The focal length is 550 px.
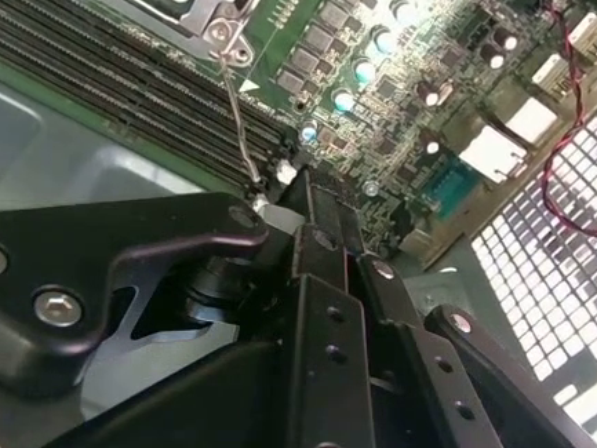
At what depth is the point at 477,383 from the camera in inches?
4.26

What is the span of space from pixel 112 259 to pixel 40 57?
17.3 centimetres

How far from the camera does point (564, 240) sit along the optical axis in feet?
0.62

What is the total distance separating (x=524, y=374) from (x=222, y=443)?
0.229 feet

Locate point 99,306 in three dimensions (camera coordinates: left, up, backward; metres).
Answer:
(0.028, -0.012, -0.075)

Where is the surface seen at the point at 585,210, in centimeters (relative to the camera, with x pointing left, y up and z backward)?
(-9.7, 0.5, -18.7)

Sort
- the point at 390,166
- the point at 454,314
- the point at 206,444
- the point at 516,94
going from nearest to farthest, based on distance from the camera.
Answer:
the point at 206,444
the point at 454,314
the point at 516,94
the point at 390,166

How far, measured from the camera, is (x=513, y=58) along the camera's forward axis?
0.22 metres

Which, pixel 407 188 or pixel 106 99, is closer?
pixel 106 99

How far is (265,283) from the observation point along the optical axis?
117 mm

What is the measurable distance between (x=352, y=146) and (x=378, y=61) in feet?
0.13

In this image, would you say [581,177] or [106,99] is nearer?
[581,177]

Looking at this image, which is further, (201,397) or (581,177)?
(581,177)

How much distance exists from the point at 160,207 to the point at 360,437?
0.06 meters

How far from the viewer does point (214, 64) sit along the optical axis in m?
0.23

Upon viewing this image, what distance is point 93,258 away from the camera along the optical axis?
0.08 metres

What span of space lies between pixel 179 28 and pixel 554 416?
186 millimetres

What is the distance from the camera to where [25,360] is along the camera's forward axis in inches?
2.61

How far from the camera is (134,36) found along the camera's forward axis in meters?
0.22

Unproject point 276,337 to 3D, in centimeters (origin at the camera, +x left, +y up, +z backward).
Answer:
(0.4, -2.0, -9.5)

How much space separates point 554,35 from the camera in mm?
216

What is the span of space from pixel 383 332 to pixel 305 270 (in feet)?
0.06

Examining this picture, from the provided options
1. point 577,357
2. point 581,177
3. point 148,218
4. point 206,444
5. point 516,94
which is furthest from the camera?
point 516,94
